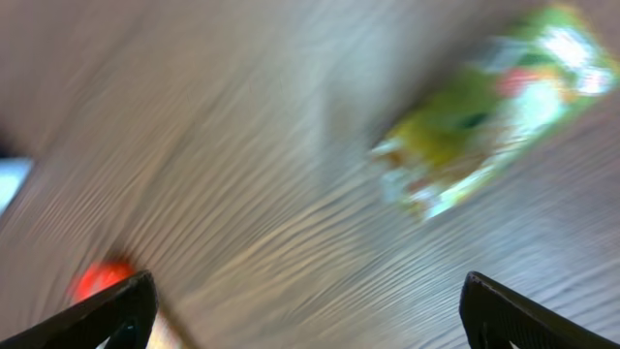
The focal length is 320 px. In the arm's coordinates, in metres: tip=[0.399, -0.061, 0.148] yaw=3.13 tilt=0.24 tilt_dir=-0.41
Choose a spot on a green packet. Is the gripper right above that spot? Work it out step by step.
Green packet: at (541, 72)
Going straight down, the gripper lands at: (353, 149)
Offset right in the picture ~ 0.113 m
Offset up in the picture ~ 0.059 m
Picture right, in the arm's axes = (cos(yaw), sin(yaw)) = (cos(3.13), sin(3.13)) = (-1.000, 0.012)
Picture up, in the arm's axes = (-sin(yaw), cos(yaw)) = (-0.012, -1.000)
Move = offset right * picture right + offset up * picture up = 0.113 * (-1.000, 0.012) + 0.059 * (-0.012, -1.000) = (-0.114, -0.058) m
New position = tip + move = (0.399, -0.061) + (-0.114, -0.058) = (0.285, -0.119) m
Length of the move = sqrt((-0.114)**2 + (-0.058)**2) = 0.128 m
Lined up (within 0.02 m)? 0.128 >= 0.02, so no
